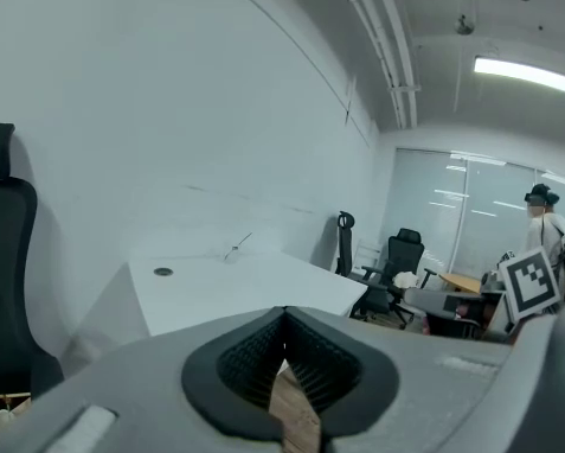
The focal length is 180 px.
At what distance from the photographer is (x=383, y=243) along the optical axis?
8.235 feet

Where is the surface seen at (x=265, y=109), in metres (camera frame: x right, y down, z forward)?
(-0.097, -0.650, 0.884)

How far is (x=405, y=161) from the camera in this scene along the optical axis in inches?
92.14

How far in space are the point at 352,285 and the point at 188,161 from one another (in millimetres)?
957

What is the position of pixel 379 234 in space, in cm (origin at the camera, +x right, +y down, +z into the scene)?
(149.9, 12.8, 255.1)

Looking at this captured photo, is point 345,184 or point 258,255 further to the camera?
point 345,184

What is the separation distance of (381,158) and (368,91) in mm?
1049

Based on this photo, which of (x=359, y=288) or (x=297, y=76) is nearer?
(x=359, y=288)

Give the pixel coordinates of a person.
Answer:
(543, 225)

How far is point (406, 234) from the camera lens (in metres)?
2.165

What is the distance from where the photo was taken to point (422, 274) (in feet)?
7.049

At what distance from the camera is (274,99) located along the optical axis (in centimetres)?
90.1

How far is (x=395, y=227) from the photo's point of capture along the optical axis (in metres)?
2.422

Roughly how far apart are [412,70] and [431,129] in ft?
3.176

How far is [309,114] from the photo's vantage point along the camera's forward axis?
45.72 inches

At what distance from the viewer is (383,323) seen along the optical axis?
1.818m

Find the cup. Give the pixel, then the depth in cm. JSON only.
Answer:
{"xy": [230, 254], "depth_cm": 81.4}

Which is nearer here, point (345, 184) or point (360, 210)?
point (345, 184)

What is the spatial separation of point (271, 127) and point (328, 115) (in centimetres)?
71.6
